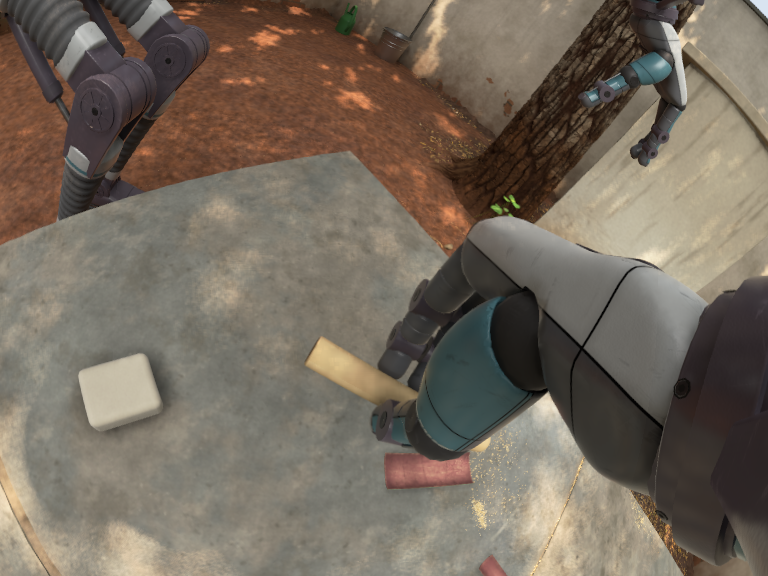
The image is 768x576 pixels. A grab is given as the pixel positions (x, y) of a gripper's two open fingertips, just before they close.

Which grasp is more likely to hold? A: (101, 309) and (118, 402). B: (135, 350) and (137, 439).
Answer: B

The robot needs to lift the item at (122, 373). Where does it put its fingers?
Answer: [[112, 356], [135, 437]]

